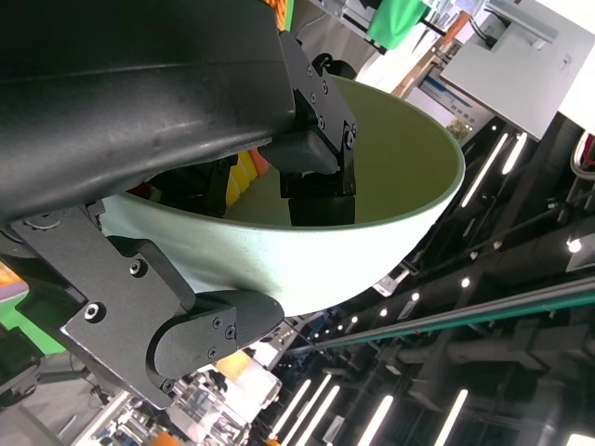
Weighing the surface at (277, 79) against the surface at (440, 408) for camera distance, the nearer is the surface at (277, 79).
Weighing the surface at (551, 186) against the surface at (392, 286) for camera distance, the nearer is the surface at (392, 286).
Weighing the surface at (450, 268) against the surface at (303, 157) for camera distance, the nearer is the surface at (303, 157).
The vector from the surface at (392, 286) to the surface at (551, 186) has a length of 13.0 feet.
The surface at (310, 350) lies at roughly 24.5 feet from the camera.
Straight-line distance, the surface at (303, 157) to the surface at (440, 408): 17.7 feet.
